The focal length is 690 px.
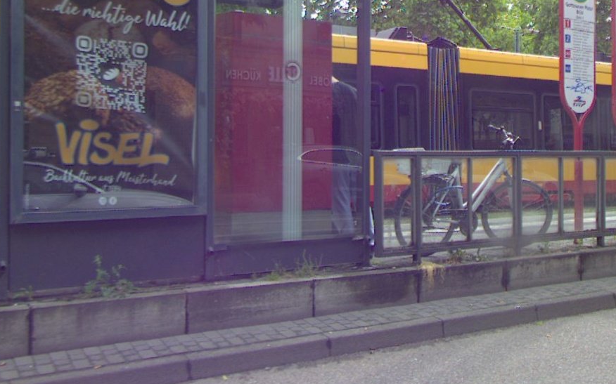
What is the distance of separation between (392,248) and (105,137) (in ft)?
8.19

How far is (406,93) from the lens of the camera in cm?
1300

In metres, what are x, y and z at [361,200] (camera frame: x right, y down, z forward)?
(0.44, 0.06, 5.72)

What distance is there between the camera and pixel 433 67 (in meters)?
13.3

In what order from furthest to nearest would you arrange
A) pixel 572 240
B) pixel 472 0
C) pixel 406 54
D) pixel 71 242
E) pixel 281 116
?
1. pixel 472 0
2. pixel 406 54
3. pixel 572 240
4. pixel 281 116
5. pixel 71 242

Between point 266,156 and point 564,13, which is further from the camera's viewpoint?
point 564,13

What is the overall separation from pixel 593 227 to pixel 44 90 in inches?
211

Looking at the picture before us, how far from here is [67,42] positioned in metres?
4.60

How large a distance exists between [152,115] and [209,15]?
98 centimetres

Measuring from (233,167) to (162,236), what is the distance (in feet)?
2.61

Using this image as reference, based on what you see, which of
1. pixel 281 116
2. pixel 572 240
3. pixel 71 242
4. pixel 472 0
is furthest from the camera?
pixel 472 0

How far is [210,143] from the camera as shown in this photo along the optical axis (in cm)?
547

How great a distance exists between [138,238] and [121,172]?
0.47 m

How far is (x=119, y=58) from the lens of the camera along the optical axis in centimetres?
480

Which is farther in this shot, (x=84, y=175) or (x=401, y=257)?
(x=401, y=257)

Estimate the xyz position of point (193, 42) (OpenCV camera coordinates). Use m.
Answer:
(-0.83, -1.04, 4.95)

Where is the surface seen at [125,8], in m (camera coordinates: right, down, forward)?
(-1.27, -1.23, 4.78)

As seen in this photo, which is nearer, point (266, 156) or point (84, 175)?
point (84, 175)

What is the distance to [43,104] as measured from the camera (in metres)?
4.56

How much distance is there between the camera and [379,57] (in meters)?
12.6

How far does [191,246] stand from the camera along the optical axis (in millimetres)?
5084

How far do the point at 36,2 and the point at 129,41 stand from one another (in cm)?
64

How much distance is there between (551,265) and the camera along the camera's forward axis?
6.60 meters
